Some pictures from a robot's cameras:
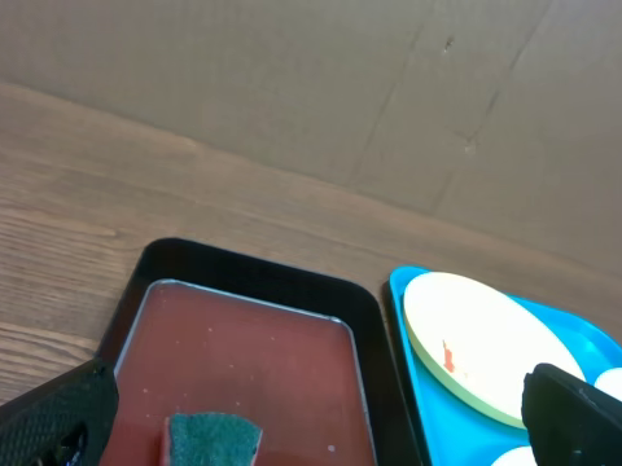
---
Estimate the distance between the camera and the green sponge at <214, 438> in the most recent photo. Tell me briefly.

0.211 m from the camera.

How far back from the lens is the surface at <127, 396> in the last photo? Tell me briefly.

Approximately 0.246 m.

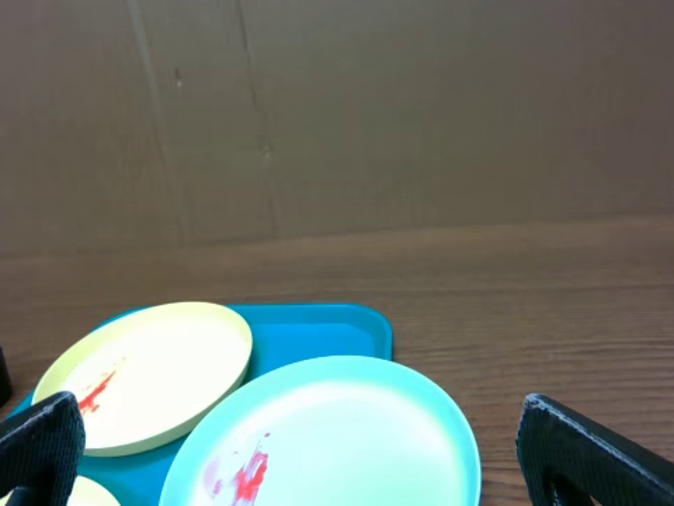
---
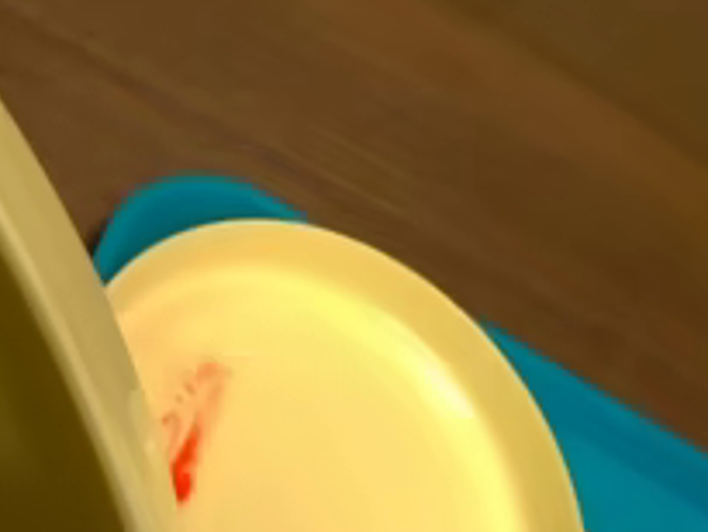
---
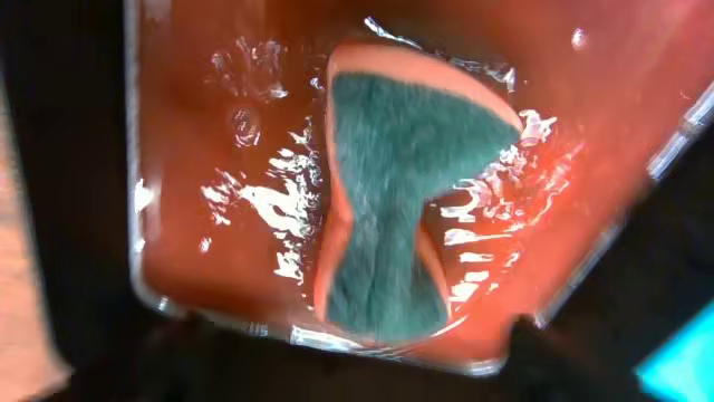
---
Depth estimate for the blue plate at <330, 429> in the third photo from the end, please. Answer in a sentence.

It's about 0.310 m away.

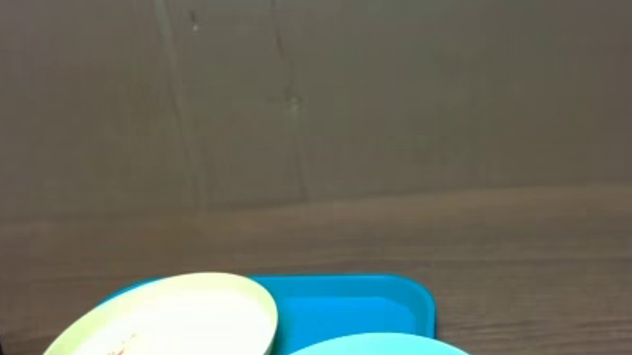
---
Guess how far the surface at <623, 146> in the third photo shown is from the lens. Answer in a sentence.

The surface at <623, 146> in the third photo shown sits about 0.580 m away.

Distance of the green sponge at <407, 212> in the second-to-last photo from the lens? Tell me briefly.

Maybe 0.106 m.

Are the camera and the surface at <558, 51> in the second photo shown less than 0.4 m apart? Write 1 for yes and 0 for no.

0

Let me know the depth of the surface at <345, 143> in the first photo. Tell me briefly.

Maybe 0.605 m.

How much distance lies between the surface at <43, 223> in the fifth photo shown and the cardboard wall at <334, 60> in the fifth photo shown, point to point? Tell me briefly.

~0.480 m

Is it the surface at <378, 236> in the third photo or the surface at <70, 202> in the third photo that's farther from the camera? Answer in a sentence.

The surface at <378, 236> in the third photo is more distant.

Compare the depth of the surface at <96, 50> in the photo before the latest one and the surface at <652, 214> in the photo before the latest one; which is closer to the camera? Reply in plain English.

the surface at <96, 50> in the photo before the latest one

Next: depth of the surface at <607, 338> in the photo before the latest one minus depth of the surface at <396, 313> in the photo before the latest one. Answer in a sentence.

The surface at <607, 338> in the photo before the latest one sits 0.029 m further back.

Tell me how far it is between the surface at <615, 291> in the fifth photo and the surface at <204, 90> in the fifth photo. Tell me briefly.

Somewhere around 0.483 m.

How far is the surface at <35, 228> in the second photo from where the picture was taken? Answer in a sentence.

Its depth is about 0.686 m.

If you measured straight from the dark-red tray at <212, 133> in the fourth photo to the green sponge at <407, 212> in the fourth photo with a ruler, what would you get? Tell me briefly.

Estimated: 0.070 m.

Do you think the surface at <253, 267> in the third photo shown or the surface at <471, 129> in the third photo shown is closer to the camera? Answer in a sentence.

That's the surface at <253, 267> in the third photo shown.

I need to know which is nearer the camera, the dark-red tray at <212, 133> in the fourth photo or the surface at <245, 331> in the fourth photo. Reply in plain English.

Going with the dark-red tray at <212, 133> in the fourth photo.

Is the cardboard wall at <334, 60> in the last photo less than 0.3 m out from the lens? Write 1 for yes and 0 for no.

0

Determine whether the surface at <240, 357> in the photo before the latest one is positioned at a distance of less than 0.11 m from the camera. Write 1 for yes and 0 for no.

0

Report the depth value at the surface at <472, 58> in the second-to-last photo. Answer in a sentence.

I'd say 0.108 m.

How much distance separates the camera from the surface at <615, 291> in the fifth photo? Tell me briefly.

Depth: 0.383 m.

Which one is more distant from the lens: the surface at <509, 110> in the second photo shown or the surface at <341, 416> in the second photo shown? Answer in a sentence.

The surface at <509, 110> in the second photo shown is further away.

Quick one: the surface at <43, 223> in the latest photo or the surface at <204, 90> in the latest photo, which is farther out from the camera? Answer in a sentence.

My answer is the surface at <43, 223> in the latest photo.

